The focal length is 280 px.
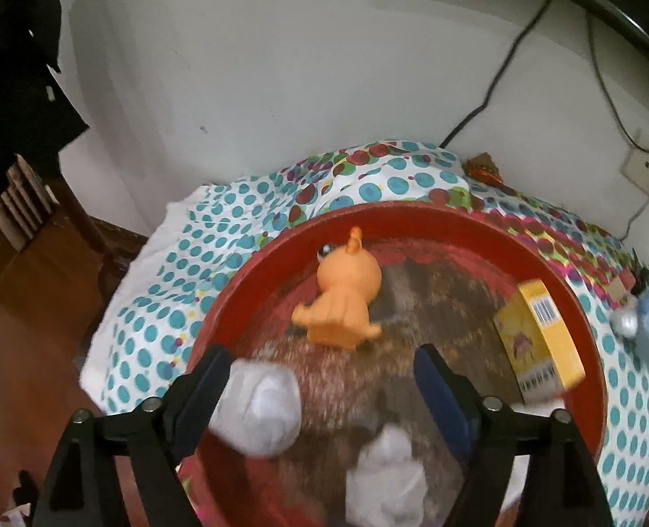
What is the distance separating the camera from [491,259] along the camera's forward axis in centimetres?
24.1

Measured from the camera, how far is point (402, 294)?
8.88 inches

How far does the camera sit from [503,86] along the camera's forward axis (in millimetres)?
242

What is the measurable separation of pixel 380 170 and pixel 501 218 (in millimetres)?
166

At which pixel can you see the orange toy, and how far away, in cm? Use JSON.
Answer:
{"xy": [346, 297], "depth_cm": 17.2}

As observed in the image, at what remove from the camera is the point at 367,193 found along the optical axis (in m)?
0.278

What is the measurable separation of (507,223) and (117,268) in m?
1.077

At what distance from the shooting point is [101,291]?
2.505 ft

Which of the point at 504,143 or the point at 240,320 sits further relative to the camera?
the point at 504,143

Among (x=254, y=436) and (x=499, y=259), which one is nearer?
(x=254, y=436)

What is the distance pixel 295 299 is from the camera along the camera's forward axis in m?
0.223

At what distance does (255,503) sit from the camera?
12.3 centimetres

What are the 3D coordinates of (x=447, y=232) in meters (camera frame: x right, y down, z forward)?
(0.120, -0.031, 0.250)

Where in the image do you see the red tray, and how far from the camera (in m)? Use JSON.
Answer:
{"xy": [413, 221], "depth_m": 0.249}

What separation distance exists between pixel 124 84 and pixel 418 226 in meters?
0.685

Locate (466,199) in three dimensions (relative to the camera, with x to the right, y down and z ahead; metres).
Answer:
(0.163, -0.075, 0.282)

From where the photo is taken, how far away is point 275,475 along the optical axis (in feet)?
0.452

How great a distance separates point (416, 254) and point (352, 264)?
0.326 feet

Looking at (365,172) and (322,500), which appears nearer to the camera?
(322,500)
